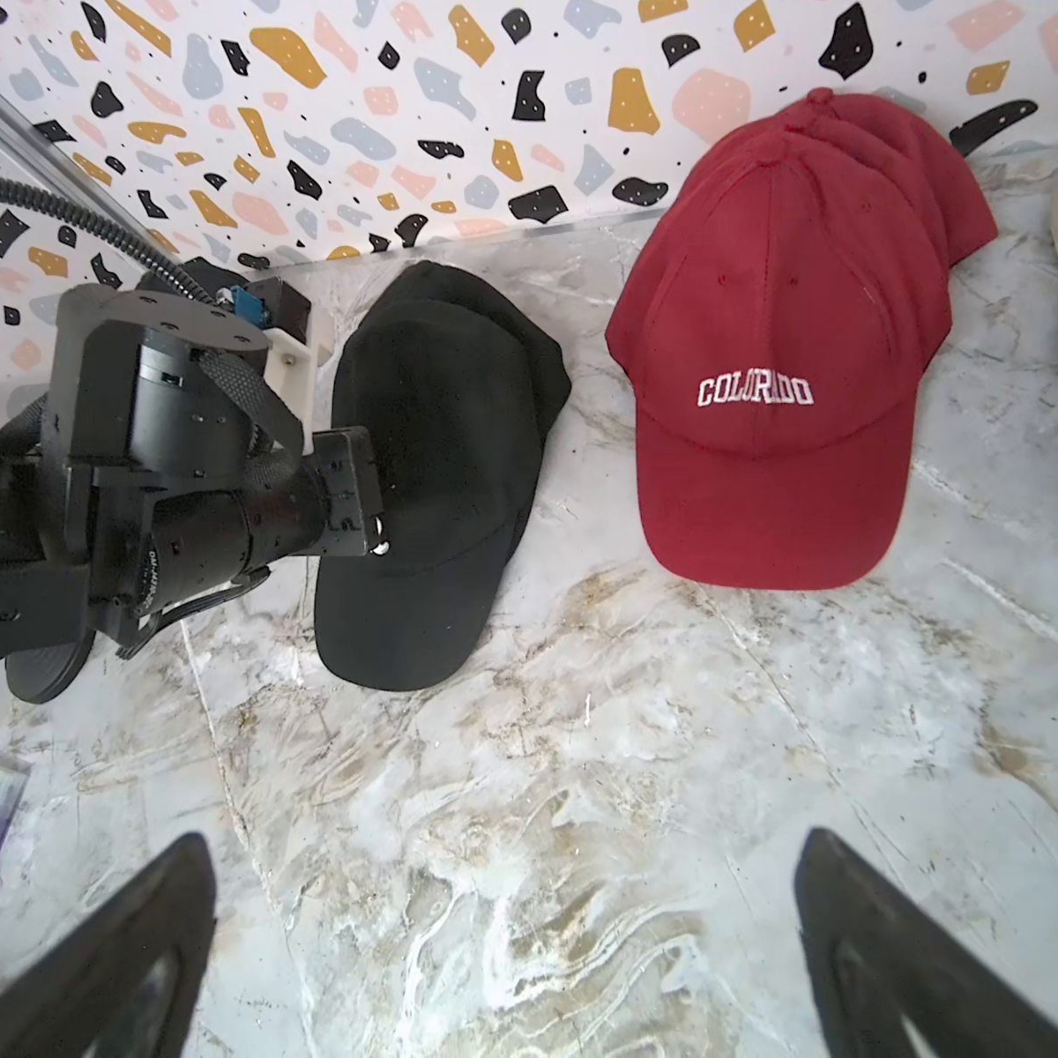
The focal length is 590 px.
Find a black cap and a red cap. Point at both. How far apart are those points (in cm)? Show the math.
Black cap: pixel (416, 592), depth ~ 44.6 cm
Red cap: pixel (780, 321), depth ~ 33.8 cm
Difference across the image ~ 27.4 cm
Depth difference = 44.6 - 33.8 = 10.8 cm
Distance = sqrt(difference across the image**2 + depth difference**2) = sqrt(27.4**2 + 10.8**2) = 29.5 cm
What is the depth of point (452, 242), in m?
0.62
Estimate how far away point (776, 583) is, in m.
0.35
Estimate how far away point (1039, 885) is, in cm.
27.3
